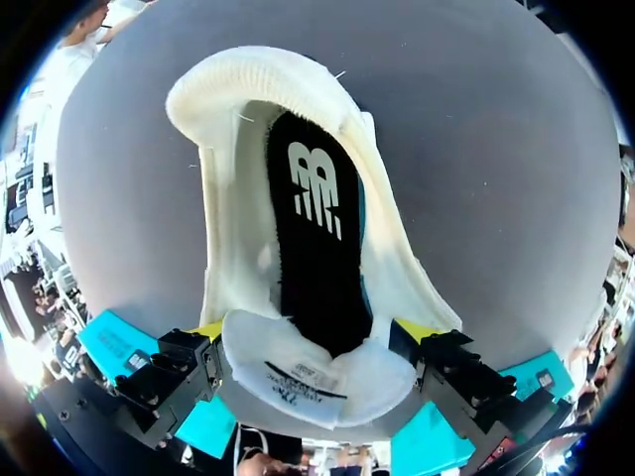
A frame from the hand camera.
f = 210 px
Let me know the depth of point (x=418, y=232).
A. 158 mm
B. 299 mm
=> A
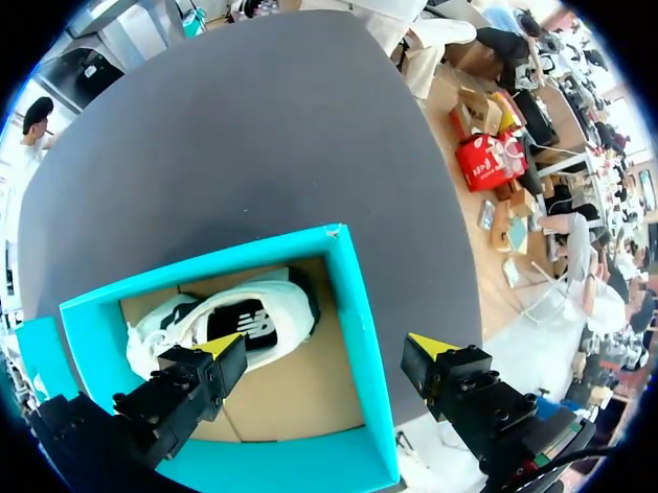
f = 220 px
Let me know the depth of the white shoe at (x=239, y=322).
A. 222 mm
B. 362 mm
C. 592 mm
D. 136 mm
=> A
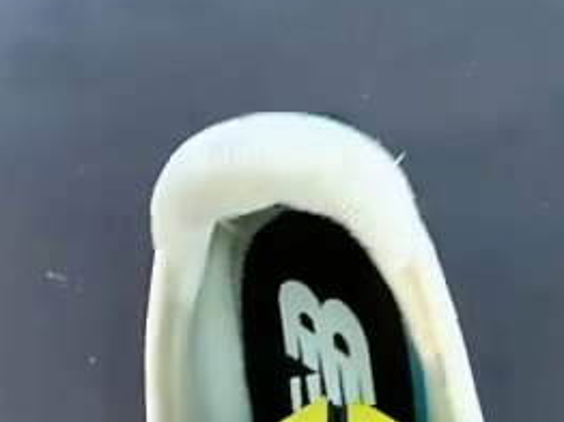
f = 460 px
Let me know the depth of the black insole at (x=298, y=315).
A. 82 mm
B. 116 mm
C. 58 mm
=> B
